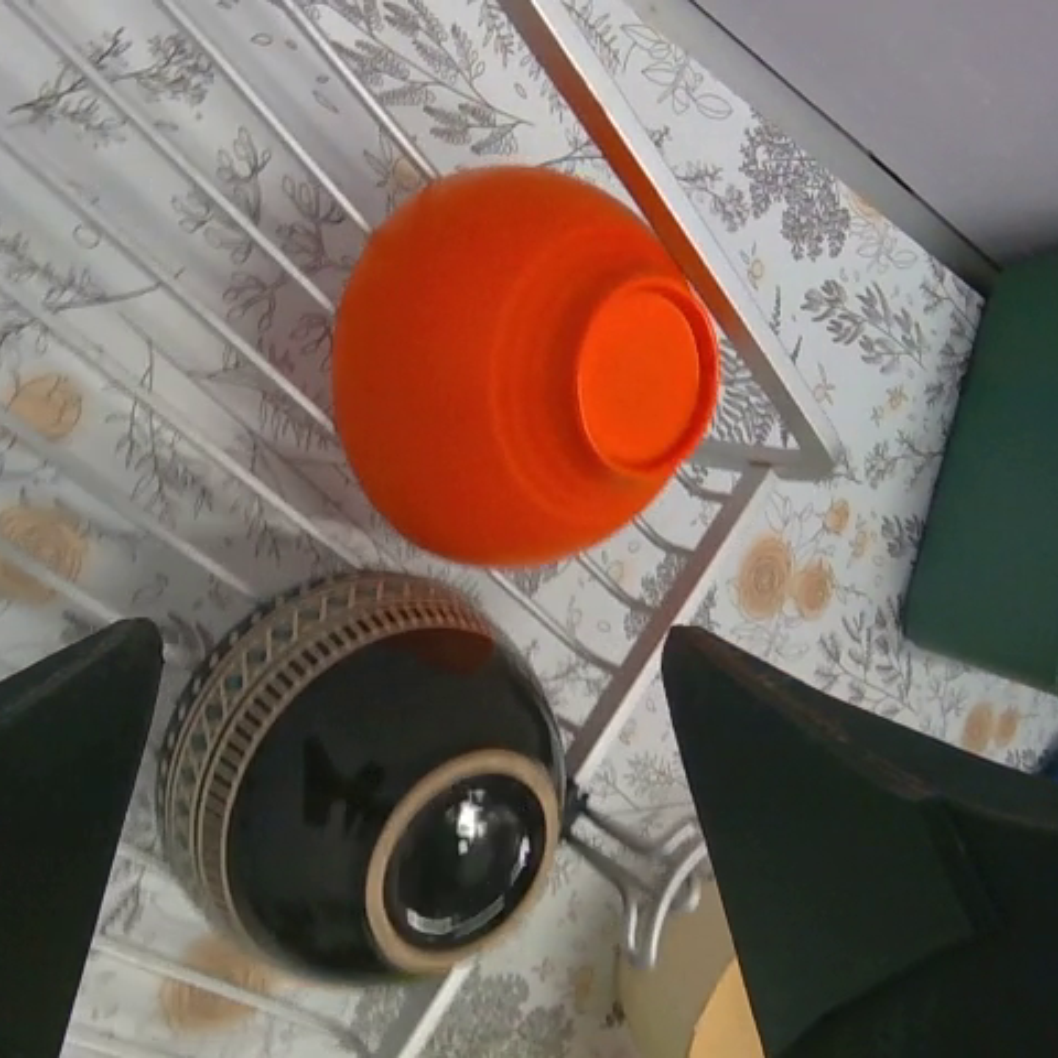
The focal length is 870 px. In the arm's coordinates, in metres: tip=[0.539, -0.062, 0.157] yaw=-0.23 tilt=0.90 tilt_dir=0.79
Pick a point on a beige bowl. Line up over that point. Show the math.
Beige bowl: pixel (686, 1008)
Where the gripper would land: (177, 543)
Offset right in the image ≈ 0.176 m
Offset up in the image ≈ -0.191 m
Image right, in the arm's axes = (cos(yaw), sin(yaw)) = (cos(-0.23), sin(-0.23)) = (0.974, -0.228)
Image up, in the arm's axes = (-sin(yaw), cos(yaw)) = (0.228, 0.974)
Move = offset right × image right + offset up × image up = 0.176 × (0.974, -0.228) + (-0.191) × (0.228, 0.974) = (0.128, -0.226) m
Target = tip + move = (0.539, -0.062) + (0.128, -0.226) = (0.667, -0.288) m
Distance to move = √(0.128² + (-0.226)²) = 0.260 m
Lined up before moving (within 0.02 m)? 0.260 ≥ 0.02, so no
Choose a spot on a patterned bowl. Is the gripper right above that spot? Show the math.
Patterned bowl: pixel (362, 794)
Where the gripper would land: (177, 543)
Offset right in the image ≈ 0.008 m
Offset up in the image ≈ -0.043 m
Image right, in the arm's axes = (cos(yaw), sin(yaw)) = (cos(-0.23), sin(-0.23)) = (0.974, -0.228)
Image up, in the arm's axes = (-sin(yaw), cos(yaw)) = (0.228, 0.974)
Move = offset right × image right + offset up × image up = 0.008 × (0.974, -0.228) + (-0.043) × (0.228, 0.974) = (-0.002, -0.044) m
Target = tip + move = (0.539, -0.062) + (-0.002, -0.044) = (0.537, -0.106) m
Distance to move = √((-0.002)² + (-0.044)²) = 0.044 m
Lined up (within 0.02 m)? 0.044 ≥ 0.02, so no
